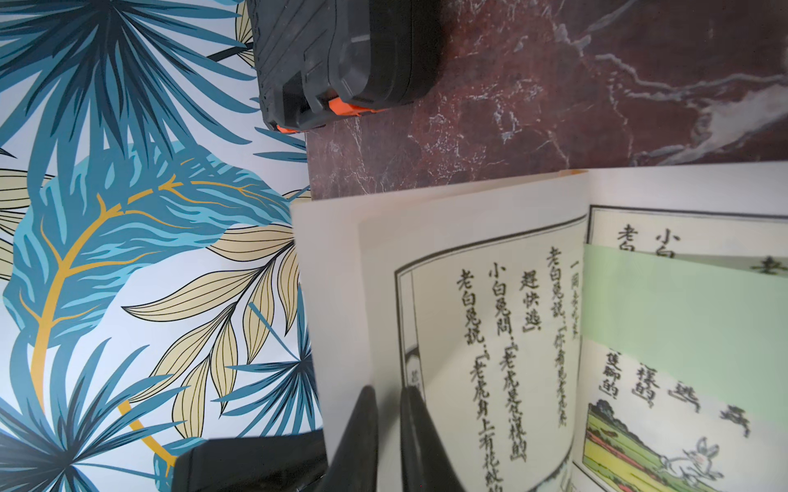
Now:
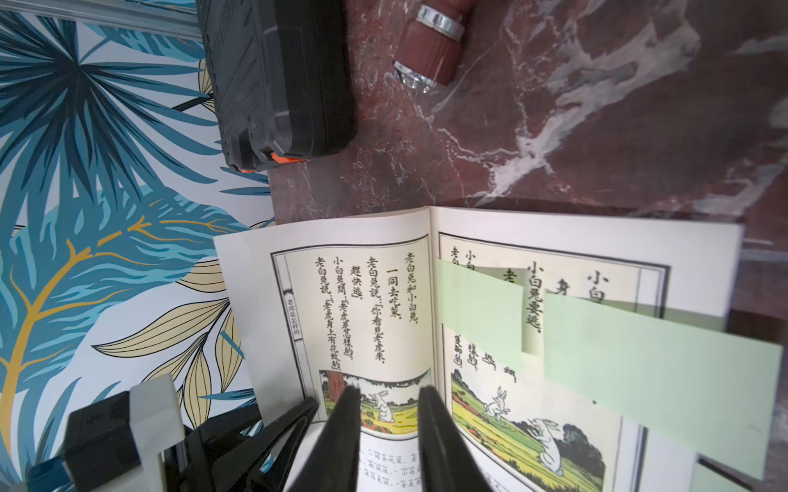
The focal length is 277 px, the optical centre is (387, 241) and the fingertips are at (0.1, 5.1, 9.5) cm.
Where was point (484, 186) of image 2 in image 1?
[681, 137]
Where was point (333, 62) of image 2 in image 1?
out of view
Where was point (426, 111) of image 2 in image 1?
[576, 31]
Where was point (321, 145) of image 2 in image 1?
[402, 88]
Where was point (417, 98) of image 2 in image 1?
[561, 13]
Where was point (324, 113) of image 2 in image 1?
[412, 42]
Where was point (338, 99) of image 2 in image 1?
[431, 24]
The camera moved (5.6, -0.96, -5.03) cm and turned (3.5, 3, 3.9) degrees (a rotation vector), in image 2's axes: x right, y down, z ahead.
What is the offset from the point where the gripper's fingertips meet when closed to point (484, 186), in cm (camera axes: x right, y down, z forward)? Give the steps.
In image 1: (681, 137)
Lens distortion: small
With the camera's turn undone = (681, 137) rotated by (-3.5, -3, -3.9) degrees = (639, 143)
Disparity in x = 639 − 484 = 155 px
Pixels from centre = 639 − 387 = 252 px
Depth = (focal length × move right − pixels from centre × move ahead) / disparity = (277 × 5.6 − 252 × (-5.03)) / 155 = (1551.2 − (-1267.56)) / 155 = 2818.76 / 155 = 18.2 cm
Right of the camera ≈ 6.4 cm
Down from the camera ≈ -3.4 cm
From the fingertips = (right, down, depth) − fingertips = (6.4, -3.4, 18.2) − (0.1, 5.1, 9.5) = (6.3, -8.5, 8.7) cm
Would the fingertips close on that exact spot? no
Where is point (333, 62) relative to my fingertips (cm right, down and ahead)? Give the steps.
In image 1: out of view, so can't triangulate
Estimated depth ≈ 25.6 cm
Right of the camera ≈ -5.0 cm
Down from the camera ≈ -15.5 cm
From the fingertips = (right, down, depth) − fingertips = (-5.0, -15.5, 25.6) − (0.1, 5.1, 9.5) = (-5.1, -20.6, 16.1) cm
Would the fingertips close on that exact spot? no
